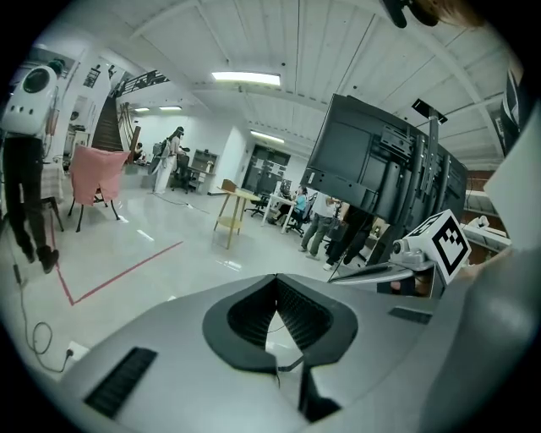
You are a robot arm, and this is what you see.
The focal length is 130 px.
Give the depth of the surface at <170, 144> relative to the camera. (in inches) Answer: Looks like 85.8 in.
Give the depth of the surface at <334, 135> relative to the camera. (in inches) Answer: Looks like 24.6 in.
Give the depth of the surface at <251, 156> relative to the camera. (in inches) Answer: Looks like 183.1 in.
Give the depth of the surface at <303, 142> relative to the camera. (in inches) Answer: Looks like 158.7 in.
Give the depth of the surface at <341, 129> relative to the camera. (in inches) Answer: Looks like 23.9 in.
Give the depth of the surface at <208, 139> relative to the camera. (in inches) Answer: Looks like 137.0 in.
